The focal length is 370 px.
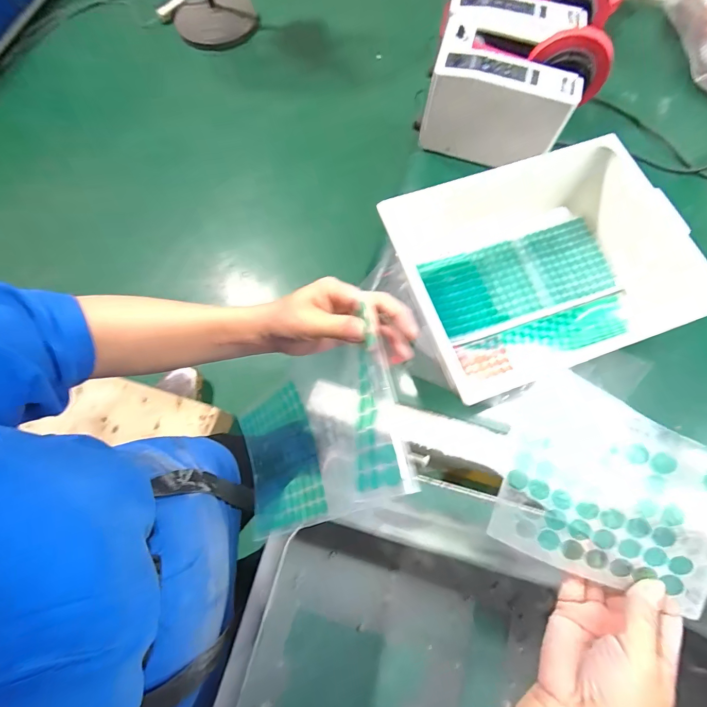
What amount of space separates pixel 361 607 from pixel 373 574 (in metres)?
0.038

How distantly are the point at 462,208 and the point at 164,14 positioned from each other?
2.267 meters

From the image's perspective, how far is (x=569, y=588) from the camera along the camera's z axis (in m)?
0.265

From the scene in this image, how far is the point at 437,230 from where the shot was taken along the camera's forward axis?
537 mm

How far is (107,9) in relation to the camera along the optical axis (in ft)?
6.468

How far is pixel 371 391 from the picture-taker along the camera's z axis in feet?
1.675

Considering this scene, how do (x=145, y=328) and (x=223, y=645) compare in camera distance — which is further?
(x=223, y=645)

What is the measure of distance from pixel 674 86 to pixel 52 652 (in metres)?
1.206

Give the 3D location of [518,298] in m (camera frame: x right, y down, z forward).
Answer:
(0.250, -0.084, 0.539)

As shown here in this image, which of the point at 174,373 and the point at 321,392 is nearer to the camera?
the point at 321,392

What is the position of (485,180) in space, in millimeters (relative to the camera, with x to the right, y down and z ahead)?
(187, -243, 502)

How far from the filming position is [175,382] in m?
1.281

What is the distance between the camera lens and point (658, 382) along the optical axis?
49.1cm

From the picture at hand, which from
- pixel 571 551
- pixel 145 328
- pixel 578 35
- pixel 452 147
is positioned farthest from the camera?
pixel 452 147

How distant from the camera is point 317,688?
1.434 feet

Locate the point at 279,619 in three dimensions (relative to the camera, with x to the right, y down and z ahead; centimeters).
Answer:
(-8.5, 31.4, 45.6)

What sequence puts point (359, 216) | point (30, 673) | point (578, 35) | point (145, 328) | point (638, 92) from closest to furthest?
point (30, 673) < point (145, 328) < point (578, 35) < point (638, 92) < point (359, 216)

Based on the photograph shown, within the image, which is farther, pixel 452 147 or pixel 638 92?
pixel 638 92

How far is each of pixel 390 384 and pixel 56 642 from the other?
1.266ft

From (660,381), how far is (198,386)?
123.6 centimetres

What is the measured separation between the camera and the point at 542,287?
21.31 inches

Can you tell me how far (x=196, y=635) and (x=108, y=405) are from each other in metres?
0.958

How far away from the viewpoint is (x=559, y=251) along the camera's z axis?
0.557 metres
